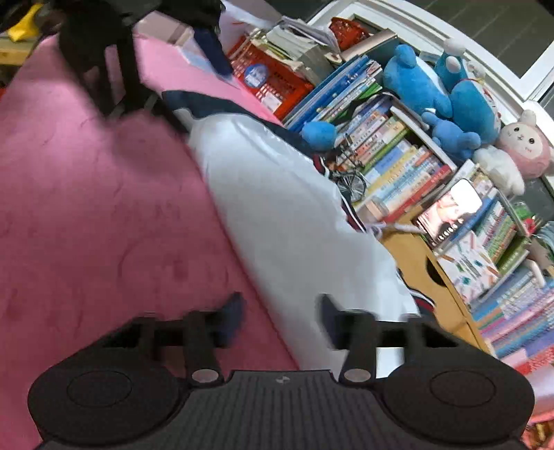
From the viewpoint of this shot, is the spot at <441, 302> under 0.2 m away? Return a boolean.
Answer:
false
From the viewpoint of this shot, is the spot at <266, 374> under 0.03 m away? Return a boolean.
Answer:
false
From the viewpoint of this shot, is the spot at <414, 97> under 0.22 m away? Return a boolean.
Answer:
false
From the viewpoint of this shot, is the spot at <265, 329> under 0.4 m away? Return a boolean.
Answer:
true
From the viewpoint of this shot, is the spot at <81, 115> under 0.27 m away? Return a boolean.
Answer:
true
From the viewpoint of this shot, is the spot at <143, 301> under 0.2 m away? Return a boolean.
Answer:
true
